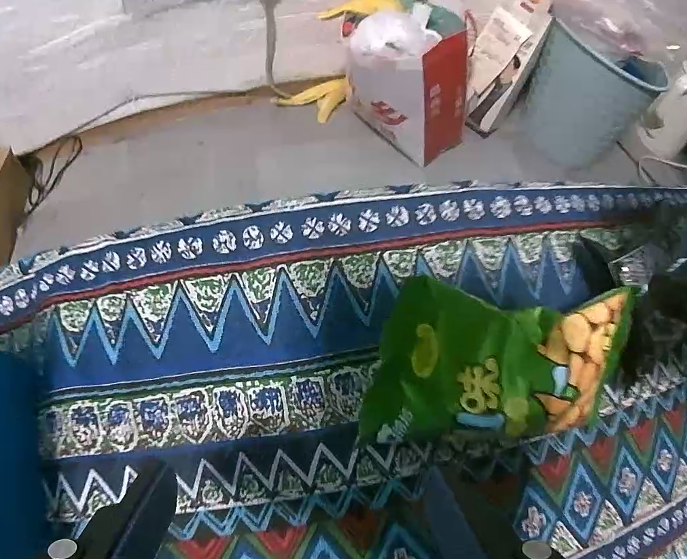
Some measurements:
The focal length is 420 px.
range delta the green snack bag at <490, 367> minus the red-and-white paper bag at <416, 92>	-38.0 cm
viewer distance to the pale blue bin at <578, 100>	59.4 cm
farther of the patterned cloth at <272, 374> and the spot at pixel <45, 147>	the spot at pixel <45, 147>
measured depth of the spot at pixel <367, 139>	72.6 cm
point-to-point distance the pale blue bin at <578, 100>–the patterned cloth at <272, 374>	70.7 cm
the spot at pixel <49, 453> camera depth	14.4 cm
